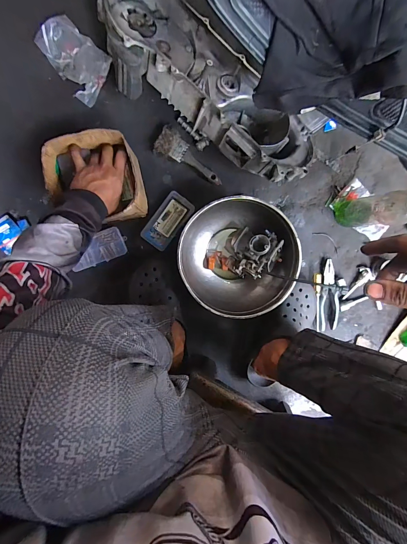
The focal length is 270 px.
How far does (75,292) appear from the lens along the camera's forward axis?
0.627m

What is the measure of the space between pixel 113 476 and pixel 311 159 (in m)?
0.577

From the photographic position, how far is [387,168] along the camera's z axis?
0.655m

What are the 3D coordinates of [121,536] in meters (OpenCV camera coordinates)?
(-0.060, 0.192, 0.198)

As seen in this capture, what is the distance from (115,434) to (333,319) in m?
0.633

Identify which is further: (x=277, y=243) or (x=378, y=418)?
(x=277, y=243)

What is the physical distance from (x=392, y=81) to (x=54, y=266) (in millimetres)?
483

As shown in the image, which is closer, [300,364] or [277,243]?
[300,364]

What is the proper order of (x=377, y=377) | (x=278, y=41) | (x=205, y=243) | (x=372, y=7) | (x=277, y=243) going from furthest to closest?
(x=205, y=243) > (x=277, y=243) > (x=377, y=377) > (x=278, y=41) > (x=372, y=7)

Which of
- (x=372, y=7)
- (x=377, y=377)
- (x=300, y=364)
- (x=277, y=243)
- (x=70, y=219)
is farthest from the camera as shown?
(x=277, y=243)

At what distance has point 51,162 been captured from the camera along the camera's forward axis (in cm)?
50.0

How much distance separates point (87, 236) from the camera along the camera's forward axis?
45.6cm

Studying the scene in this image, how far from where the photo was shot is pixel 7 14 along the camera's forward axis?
1.684 ft

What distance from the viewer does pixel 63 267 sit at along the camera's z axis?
396 mm

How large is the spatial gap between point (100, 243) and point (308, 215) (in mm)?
494

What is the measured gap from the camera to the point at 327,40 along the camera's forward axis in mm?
356

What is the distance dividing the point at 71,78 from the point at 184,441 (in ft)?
2.231

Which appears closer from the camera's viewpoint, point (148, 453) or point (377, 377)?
point (148, 453)

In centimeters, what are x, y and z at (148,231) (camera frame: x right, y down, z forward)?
(-12.4, -9.0, 61.1)

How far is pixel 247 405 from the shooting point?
58.9cm

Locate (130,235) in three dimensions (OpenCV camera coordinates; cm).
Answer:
(-17.0, -8.4, 63.4)

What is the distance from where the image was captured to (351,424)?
13.89 inches
